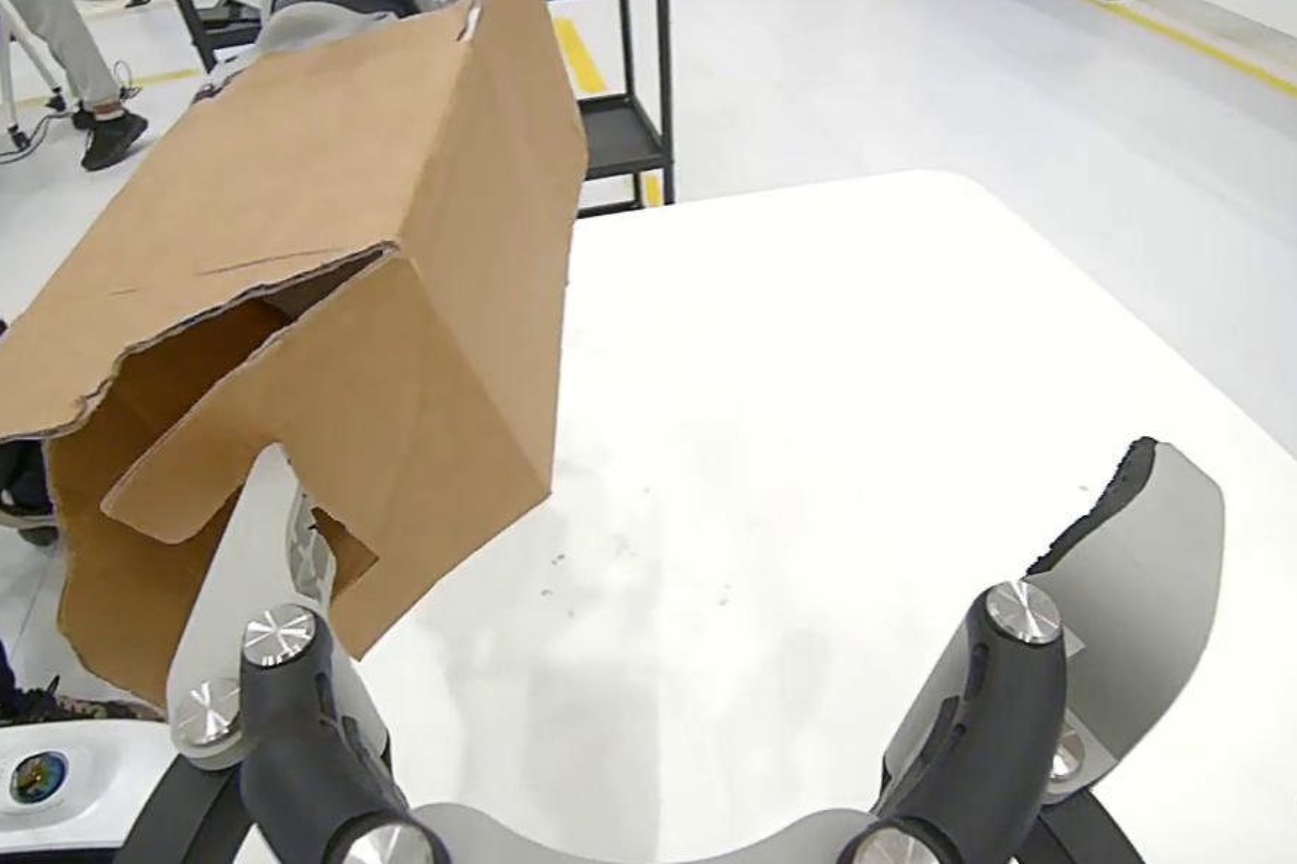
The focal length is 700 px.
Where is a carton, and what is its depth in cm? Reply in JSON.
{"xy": [336, 260], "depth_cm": 12.1}
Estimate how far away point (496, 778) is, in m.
0.31
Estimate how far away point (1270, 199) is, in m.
1.86
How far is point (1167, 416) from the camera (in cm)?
42.5
